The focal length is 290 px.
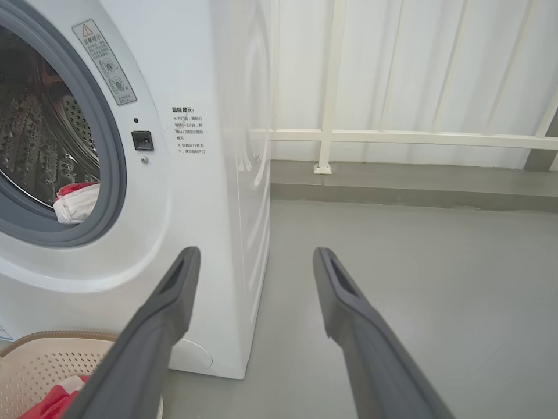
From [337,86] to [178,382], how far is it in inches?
43.27

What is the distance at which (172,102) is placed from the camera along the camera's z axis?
0.873 feet

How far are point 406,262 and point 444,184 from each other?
0.541 metres

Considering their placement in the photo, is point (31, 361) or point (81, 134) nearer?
point (31, 361)

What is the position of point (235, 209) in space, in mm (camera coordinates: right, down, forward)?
(-55, 0, 349)

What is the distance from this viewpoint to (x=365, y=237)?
97.9 centimetres

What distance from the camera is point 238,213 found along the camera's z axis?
0.368 m

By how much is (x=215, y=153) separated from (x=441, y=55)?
3.701 feet

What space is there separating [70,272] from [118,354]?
1.624 feet

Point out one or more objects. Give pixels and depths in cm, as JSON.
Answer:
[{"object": "white railing", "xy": [399, 139], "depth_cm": 116.8}]

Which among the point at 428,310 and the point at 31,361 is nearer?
the point at 31,361

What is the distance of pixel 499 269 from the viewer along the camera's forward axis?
0.830 meters

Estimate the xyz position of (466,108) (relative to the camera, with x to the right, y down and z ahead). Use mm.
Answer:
(724, -392, 1171)

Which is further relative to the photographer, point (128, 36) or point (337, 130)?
point (337, 130)

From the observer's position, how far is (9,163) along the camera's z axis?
18.40 inches

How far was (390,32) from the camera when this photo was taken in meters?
1.039

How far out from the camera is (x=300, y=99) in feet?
3.749

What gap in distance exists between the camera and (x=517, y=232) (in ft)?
3.266
